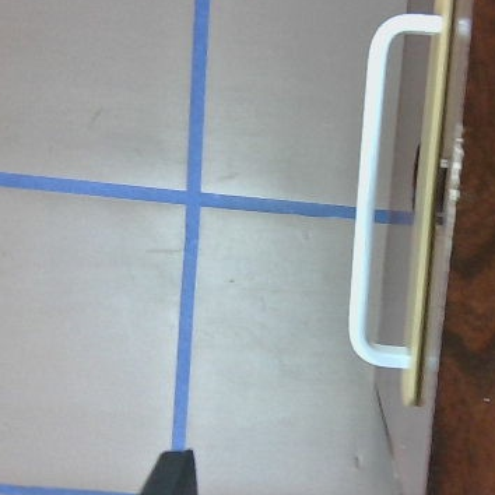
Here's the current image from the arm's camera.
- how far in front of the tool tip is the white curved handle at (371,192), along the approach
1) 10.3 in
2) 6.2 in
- 2)
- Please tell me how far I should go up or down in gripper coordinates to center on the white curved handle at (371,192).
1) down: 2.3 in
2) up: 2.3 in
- 2)
